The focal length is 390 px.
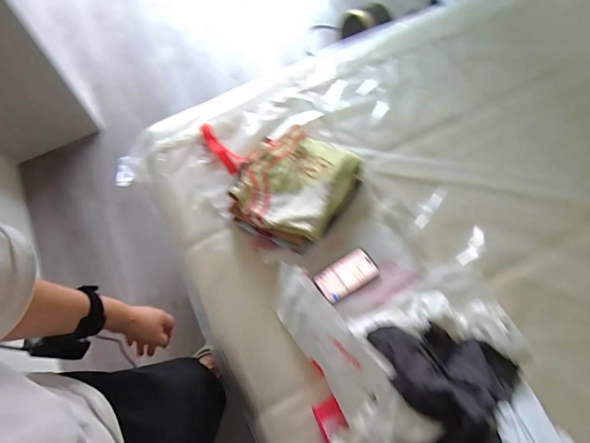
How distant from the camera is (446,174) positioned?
1061 millimetres

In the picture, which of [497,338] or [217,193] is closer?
[497,338]

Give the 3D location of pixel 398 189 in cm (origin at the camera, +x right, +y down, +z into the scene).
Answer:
(28.0, -8.7, 104.9)

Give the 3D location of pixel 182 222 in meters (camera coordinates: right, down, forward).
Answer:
(-0.304, 0.002, 1.046)

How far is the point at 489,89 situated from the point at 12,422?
1.39 metres

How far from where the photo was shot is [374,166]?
1.07 meters

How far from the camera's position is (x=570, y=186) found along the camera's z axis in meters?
1.06

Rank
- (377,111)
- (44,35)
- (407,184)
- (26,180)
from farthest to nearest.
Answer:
(44,35), (26,180), (377,111), (407,184)

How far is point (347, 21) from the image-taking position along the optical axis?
161.8cm

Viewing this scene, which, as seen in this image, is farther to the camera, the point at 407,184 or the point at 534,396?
the point at 407,184

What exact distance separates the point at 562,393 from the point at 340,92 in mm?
958

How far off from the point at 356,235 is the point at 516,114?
65.9 centimetres

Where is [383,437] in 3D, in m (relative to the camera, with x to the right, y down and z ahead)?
(0.160, 0.391, 0.701)

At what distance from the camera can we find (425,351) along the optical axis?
761 mm

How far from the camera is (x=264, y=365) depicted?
33.85 inches

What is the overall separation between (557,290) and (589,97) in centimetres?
63.5

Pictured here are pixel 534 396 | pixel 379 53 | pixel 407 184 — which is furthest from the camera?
pixel 379 53

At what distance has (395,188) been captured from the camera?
41.30 inches

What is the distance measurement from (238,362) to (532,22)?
4.780 ft

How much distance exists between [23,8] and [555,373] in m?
2.99

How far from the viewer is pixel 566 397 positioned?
79.9cm

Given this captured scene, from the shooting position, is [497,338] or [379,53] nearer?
[497,338]

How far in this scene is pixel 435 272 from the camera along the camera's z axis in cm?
93.5
